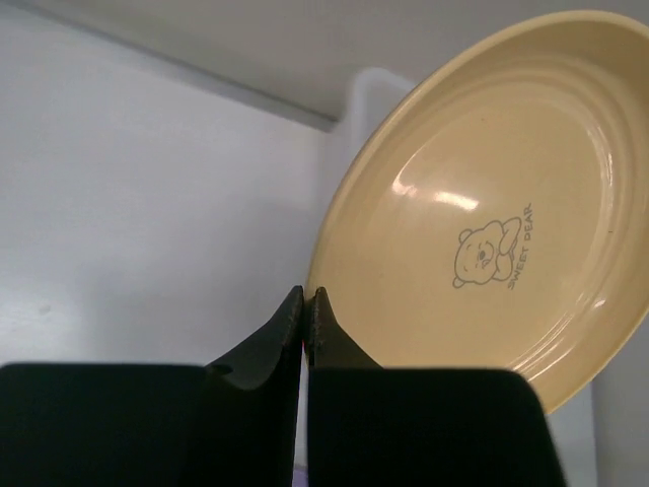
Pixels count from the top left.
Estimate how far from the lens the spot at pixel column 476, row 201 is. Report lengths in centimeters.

About 16.5 centimeters.

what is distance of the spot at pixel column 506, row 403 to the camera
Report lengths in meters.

About 0.032 meters.

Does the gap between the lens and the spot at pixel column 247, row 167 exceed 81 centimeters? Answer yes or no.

No.

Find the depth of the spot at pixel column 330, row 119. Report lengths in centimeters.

About 57.5 centimeters.

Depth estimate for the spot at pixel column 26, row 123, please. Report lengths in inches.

About 15.3 inches.

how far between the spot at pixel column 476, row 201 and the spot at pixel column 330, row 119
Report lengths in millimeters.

About 446 millimeters.

